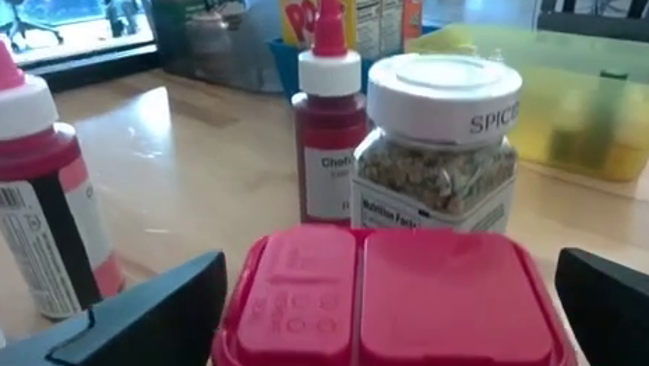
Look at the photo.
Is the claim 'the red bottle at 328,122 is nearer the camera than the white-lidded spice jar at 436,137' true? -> no
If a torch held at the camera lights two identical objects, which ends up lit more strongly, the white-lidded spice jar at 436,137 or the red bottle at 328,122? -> the white-lidded spice jar
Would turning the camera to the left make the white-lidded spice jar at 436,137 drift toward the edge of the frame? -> yes
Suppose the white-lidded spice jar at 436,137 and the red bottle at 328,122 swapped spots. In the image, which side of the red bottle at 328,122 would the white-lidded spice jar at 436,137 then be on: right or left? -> left
